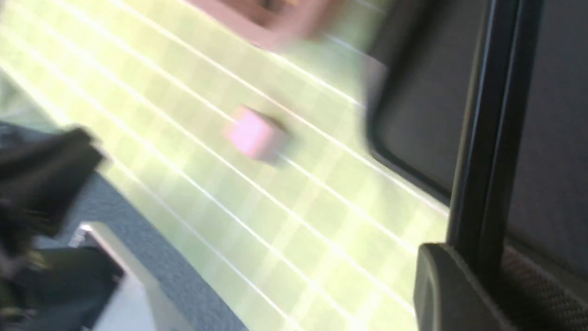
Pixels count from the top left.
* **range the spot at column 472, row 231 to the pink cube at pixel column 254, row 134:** 12 inches.
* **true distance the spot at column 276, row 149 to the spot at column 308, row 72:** 3 inches.
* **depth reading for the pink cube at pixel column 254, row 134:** 16 inches.
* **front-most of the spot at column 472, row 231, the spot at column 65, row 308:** The spot at column 472, row 231.
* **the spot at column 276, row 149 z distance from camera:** 16 inches.
